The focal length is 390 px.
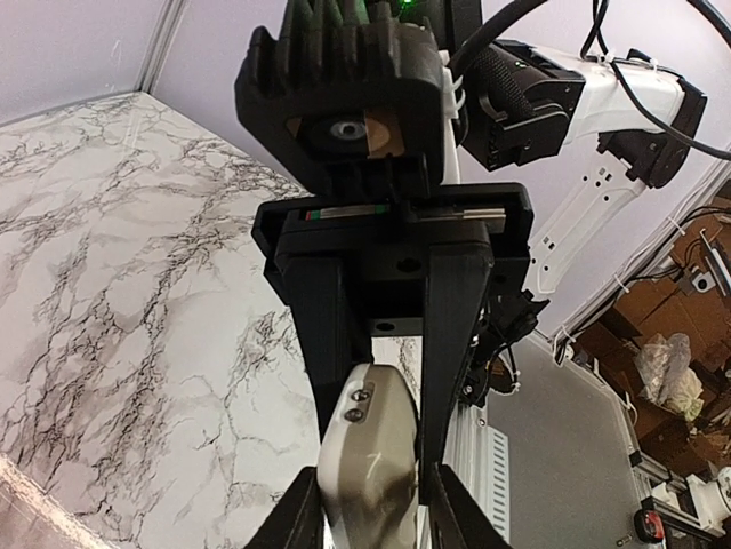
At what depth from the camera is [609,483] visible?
0.506 m

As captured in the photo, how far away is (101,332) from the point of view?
0.906 ft

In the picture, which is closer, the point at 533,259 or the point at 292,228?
the point at 292,228

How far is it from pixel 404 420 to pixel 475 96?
0.166 meters

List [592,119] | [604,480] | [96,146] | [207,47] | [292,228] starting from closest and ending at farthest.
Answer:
[292,228]
[592,119]
[96,146]
[604,480]
[207,47]

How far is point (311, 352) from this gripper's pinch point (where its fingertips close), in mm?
43

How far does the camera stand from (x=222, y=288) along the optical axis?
15.49 inches

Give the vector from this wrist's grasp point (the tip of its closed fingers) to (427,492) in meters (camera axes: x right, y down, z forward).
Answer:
(0.015, 0.007, 0.005)

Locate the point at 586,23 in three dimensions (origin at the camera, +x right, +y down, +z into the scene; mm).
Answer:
(338, -409, 450)

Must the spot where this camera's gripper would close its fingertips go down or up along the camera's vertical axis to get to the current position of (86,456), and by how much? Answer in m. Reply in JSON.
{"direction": "down", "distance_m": 0.071}

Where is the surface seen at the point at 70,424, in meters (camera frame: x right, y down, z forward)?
(-0.222, 0.104, 0.210)

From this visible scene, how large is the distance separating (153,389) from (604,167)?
1.598 ft

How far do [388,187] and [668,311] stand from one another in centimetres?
246.1

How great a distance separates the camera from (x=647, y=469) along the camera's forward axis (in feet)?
1.911

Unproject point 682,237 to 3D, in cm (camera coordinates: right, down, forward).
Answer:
(58.1, -8.5, 56.0)

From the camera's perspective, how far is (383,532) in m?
0.083

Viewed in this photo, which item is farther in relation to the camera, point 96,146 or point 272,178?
point 272,178

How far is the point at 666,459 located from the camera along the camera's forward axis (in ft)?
6.409

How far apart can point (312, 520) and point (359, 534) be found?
14 millimetres

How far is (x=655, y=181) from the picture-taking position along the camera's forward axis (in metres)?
0.317

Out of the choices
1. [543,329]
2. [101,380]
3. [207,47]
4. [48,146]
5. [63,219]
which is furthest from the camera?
[543,329]

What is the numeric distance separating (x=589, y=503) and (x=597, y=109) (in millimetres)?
529

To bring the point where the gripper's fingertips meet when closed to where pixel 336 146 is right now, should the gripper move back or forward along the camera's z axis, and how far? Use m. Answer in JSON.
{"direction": "back", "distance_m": 0.021}

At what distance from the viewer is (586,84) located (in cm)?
19.4

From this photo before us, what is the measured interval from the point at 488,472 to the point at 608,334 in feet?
6.397

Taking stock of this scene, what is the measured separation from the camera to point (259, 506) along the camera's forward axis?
254 millimetres

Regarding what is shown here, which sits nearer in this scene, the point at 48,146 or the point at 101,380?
the point at 101,380
